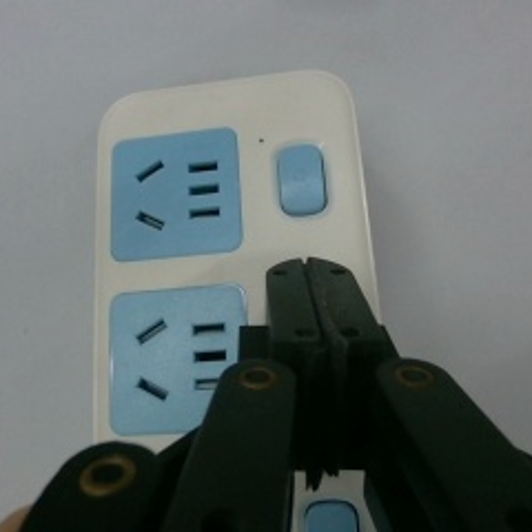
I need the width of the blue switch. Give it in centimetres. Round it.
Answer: 1 cm
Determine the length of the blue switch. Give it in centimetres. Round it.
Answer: 2 cm
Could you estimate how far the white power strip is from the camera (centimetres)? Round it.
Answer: 13 cm
